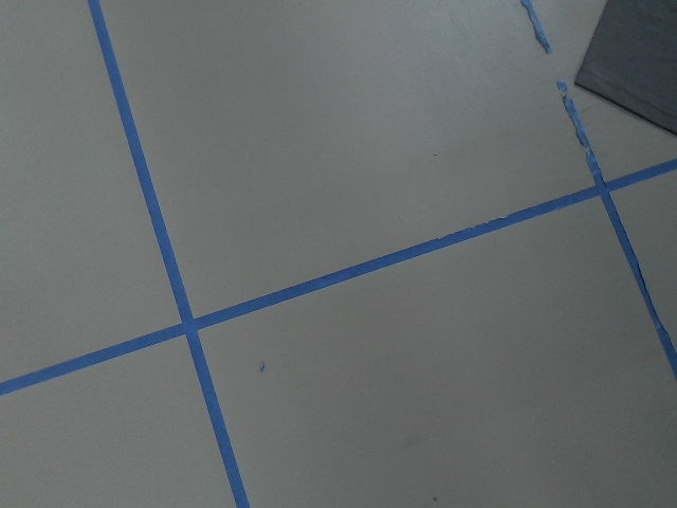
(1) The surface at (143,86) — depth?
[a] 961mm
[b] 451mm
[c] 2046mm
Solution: b
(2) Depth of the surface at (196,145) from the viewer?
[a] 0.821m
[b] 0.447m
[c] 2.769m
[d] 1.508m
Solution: b
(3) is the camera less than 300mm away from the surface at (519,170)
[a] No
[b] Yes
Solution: a
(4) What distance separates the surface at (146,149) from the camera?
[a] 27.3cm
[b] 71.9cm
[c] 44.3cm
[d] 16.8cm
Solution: c
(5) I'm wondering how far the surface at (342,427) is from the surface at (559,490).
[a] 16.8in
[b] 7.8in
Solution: b
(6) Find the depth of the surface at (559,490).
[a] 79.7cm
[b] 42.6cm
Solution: b
